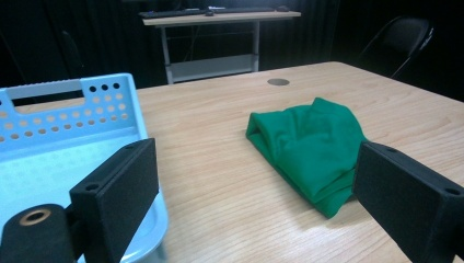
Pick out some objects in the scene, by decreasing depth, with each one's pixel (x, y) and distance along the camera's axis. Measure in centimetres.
wooden desk: [182, 71], 200.2 cm
black folding chair: [399, 41], 108.1 cm
light blue plastic basket: [43, 155], 31.1 cm
green cloth: [314, 147], 24.6 cm
wooden desk: [225, 203], 23.9 cm

